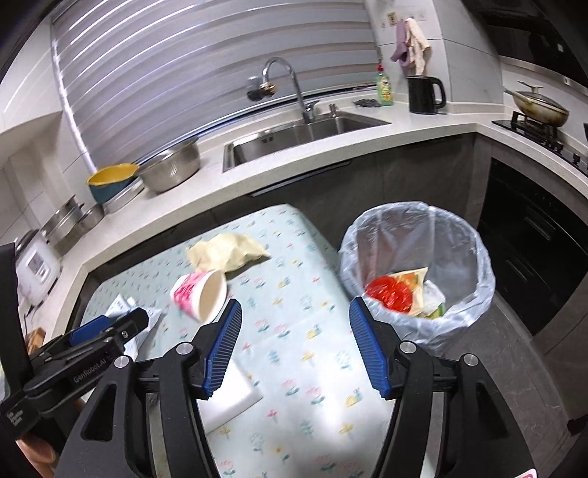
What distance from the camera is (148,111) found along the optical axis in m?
0.773

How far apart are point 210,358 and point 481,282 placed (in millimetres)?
350

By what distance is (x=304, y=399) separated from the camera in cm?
20.4

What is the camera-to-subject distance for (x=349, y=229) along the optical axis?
0.374m

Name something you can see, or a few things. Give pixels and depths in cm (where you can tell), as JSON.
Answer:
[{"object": "lined trash bin", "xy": [417, 271], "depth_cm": 43.0}, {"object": "pan", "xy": [538, 106]}]

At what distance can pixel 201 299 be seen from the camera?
0.302 meters

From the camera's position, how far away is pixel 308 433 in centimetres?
17.4

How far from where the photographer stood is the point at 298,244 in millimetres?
395

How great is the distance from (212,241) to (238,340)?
17.2 cm

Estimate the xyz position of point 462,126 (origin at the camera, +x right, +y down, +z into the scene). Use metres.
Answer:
(0.607, -0.440, 0.576)

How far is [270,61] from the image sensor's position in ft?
2.013

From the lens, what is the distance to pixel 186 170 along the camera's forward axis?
0.666 meters

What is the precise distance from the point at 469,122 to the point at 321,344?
3.040ft

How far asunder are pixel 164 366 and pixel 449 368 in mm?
106

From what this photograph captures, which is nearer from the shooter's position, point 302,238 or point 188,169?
point 302,238

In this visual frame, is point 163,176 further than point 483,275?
Yes

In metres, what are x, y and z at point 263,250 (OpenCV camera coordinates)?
(-0.054, 0.005, 0.388)

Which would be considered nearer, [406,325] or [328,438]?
[328,438]
